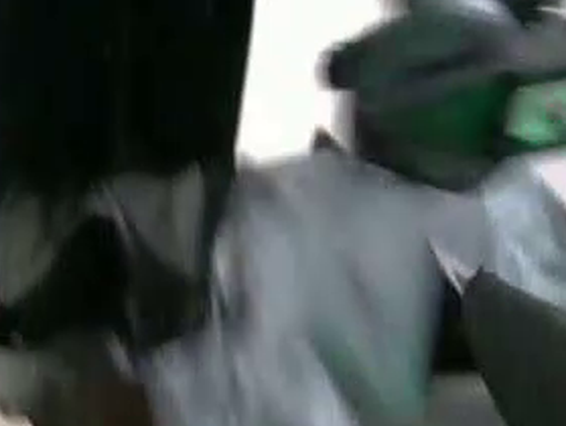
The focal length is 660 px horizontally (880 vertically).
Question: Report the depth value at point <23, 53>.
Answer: 40.5 cm from the camera.

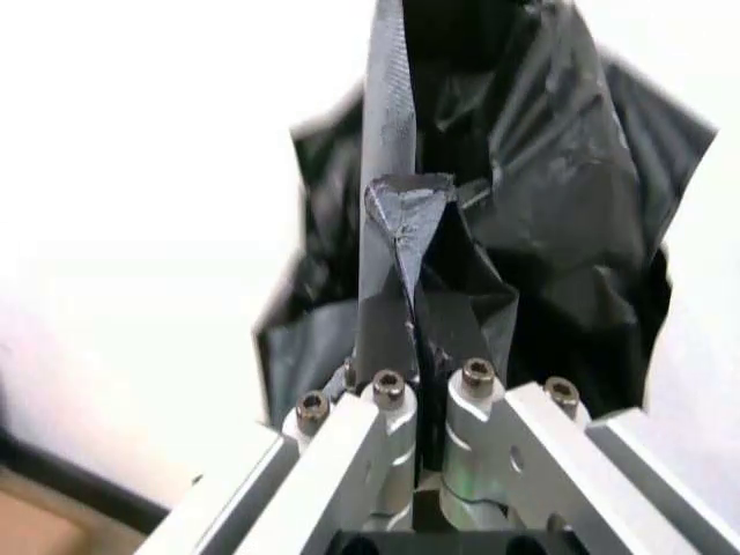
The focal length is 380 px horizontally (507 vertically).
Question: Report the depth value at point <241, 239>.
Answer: 43.3 cm from the camera.

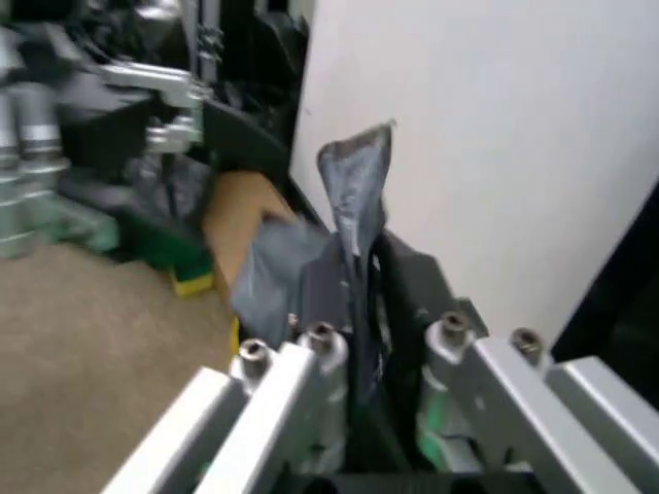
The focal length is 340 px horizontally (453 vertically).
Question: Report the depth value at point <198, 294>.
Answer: 59.5 cm from the camera.

